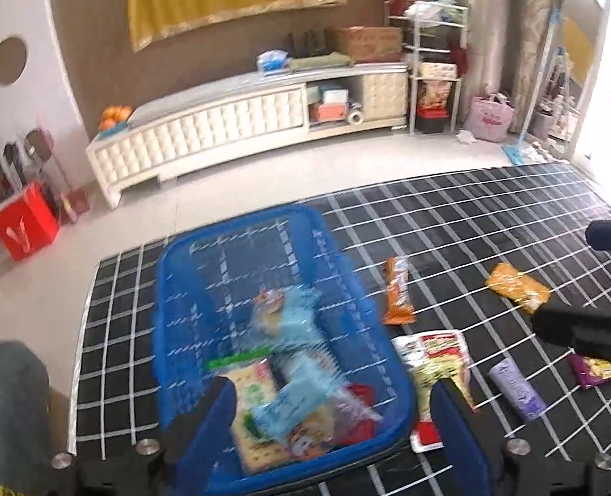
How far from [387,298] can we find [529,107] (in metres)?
1.953

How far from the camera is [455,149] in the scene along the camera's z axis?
1.610 metres

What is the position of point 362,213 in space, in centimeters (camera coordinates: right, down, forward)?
(9.3, -5.9, 53.1)

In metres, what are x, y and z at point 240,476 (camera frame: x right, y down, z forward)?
(-0.064, 0.203, 0.236)

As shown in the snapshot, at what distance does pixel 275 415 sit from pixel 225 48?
72.13 inches

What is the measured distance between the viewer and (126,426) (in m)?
0.300

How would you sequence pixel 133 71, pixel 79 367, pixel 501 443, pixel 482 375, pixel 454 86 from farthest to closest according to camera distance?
pixel 454 86 → pixel 133 71 → pixel 79 367 → pixel 482 375 → pixel 501 443

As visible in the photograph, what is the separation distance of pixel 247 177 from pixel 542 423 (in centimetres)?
148.9

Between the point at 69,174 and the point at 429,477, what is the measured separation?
2.222 meters

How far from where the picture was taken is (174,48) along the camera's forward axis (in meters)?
1.425

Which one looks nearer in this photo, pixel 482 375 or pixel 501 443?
pixel 501 443

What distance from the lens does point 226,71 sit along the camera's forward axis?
160.8cm

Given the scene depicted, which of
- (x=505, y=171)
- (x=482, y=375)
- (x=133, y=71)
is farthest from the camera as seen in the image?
(x=133, y=71)

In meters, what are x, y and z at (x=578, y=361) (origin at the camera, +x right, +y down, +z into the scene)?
(0.339, 0.128, 0.278)

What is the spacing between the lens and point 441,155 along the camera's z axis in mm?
1552

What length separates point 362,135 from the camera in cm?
175.9

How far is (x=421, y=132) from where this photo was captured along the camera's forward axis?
1.746 meters

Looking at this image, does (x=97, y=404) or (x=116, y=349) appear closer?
(x=97, y=404)

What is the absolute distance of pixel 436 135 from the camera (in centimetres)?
173.9

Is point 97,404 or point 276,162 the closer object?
point 97,404

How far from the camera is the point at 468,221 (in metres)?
0.496

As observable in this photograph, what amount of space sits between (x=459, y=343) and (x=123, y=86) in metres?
1.967

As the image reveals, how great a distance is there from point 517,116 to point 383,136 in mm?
926
